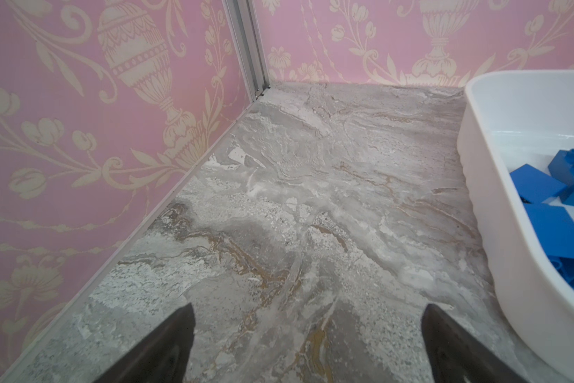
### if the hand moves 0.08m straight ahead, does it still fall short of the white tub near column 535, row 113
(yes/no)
yes

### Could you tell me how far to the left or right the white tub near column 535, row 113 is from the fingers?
right: 24.0cm

